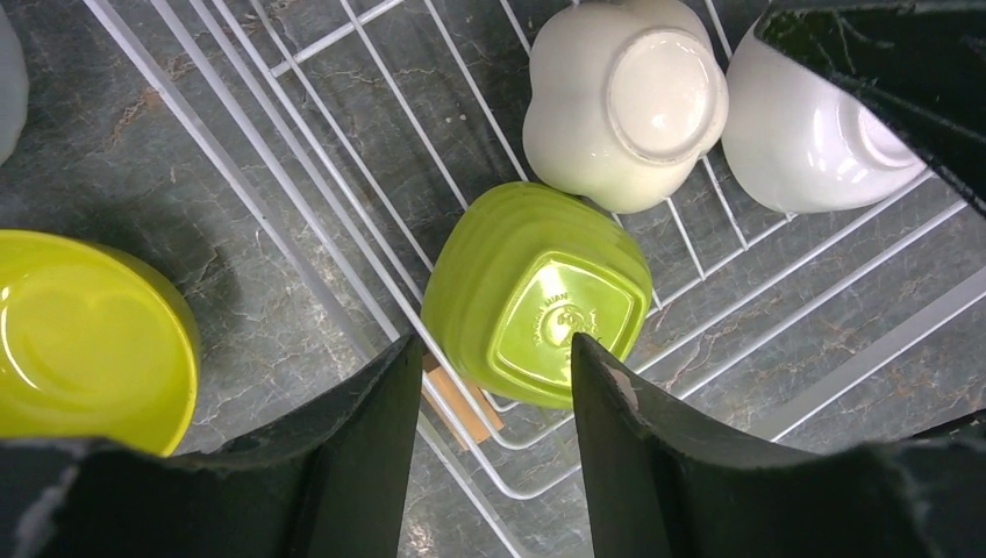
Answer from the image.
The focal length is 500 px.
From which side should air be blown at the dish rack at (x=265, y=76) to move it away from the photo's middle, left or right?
Right

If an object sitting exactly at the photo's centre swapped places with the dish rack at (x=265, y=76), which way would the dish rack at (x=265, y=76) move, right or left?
Right

